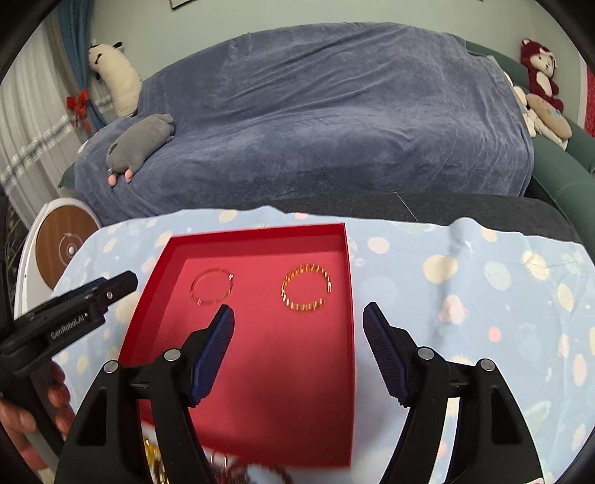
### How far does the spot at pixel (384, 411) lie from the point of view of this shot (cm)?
15.8cm

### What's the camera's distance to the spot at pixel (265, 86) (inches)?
35.4in

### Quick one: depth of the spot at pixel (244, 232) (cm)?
27.9cm

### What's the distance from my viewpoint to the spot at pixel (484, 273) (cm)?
22.7cm

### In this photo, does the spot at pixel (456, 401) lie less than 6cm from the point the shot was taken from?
no

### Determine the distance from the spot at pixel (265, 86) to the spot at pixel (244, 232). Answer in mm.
987mm

